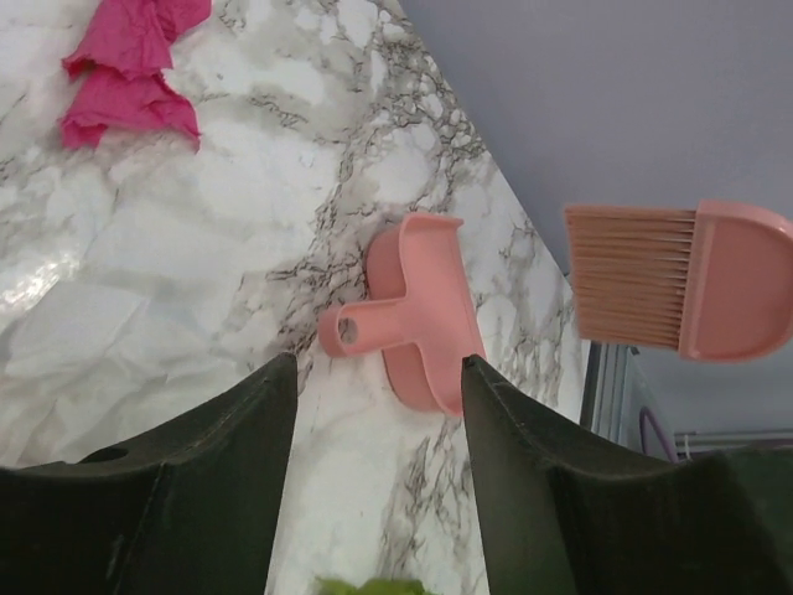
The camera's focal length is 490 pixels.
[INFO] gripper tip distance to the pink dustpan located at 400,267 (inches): 6
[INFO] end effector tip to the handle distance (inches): 4
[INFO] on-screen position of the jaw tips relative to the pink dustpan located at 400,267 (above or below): below
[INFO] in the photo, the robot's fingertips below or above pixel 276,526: above
